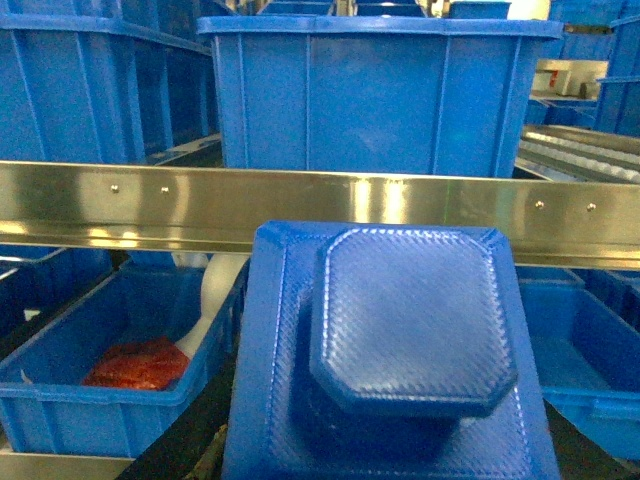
Quick one: depth of pixel column 82, row 41?
Answer: 16.0 inches
nearer the camera? pixel column 170, row 335 or pixel column 302, row 394
Answer: pixel column 302, row 394
What's the straight distance from pixel column 23, row 374 over to pixel column 440, row 302?
Answer: 35.4 inches
what depth is pixel column 432, row 136 at
Answer: 16.7 inches
Between pixel column 146, row 108 and pixel column 440, row 302, what's closest to the camera?
Answer: pixel column 440, row 302
Depth of pixel column 23, row 374 from the viewer?
Answer: 28.6 inches
